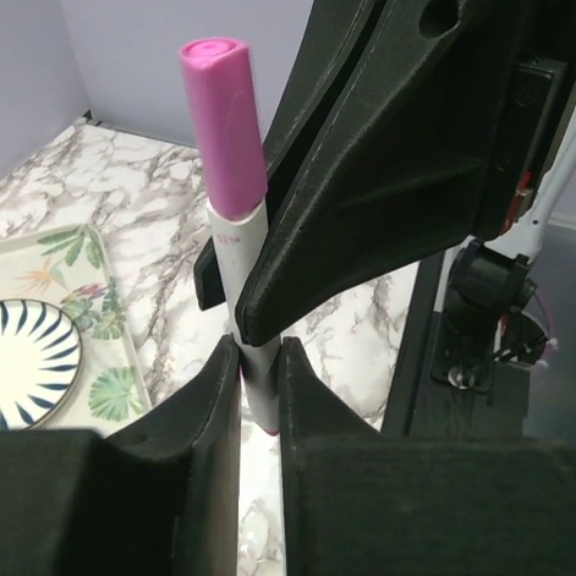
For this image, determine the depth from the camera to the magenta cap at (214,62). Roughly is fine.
It's 0.08 m away.
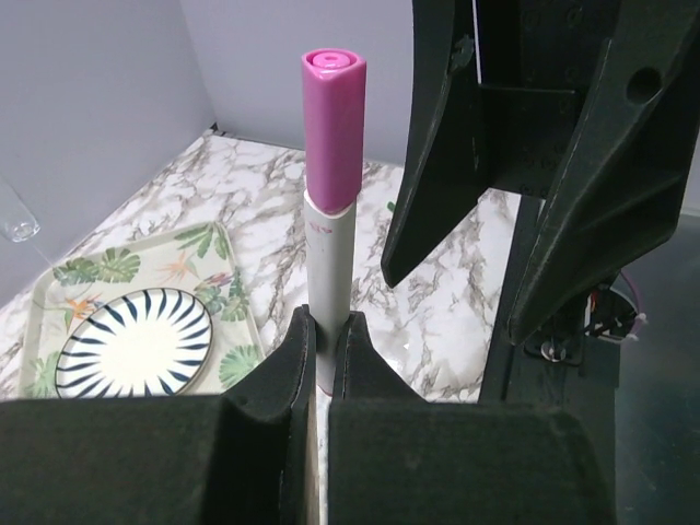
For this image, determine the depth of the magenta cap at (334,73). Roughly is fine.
It's 0.08 m away.
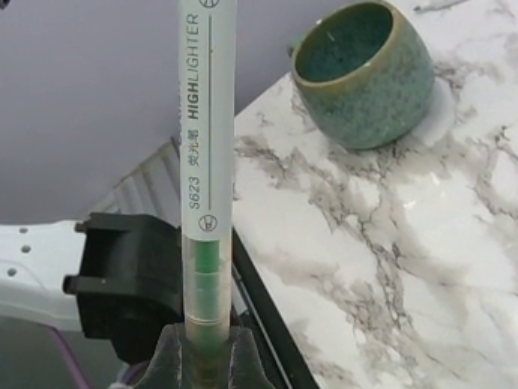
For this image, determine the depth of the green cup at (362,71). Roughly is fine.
It's 0.43 m away.
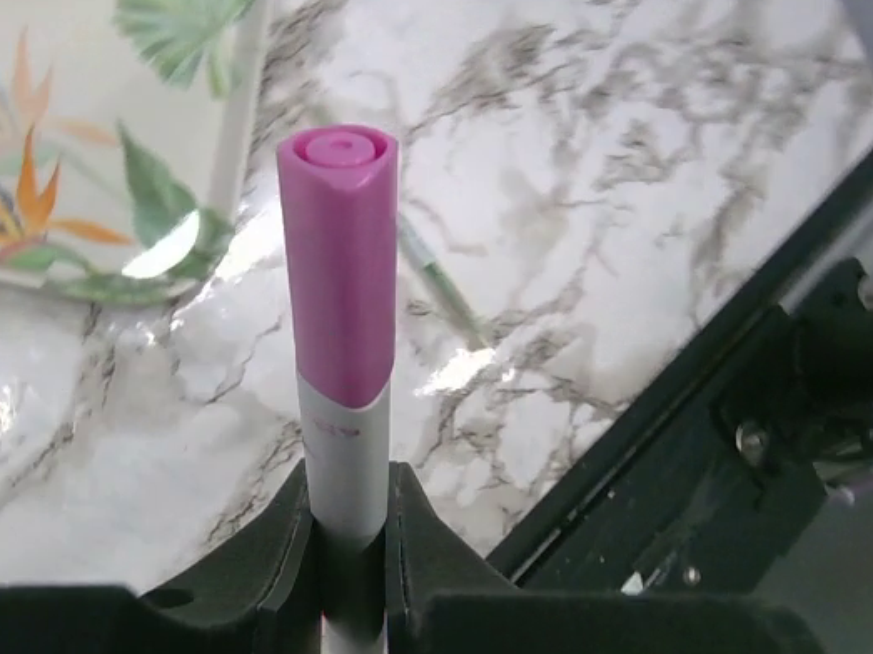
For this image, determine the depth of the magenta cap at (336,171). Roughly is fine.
It's 0.06 m away.
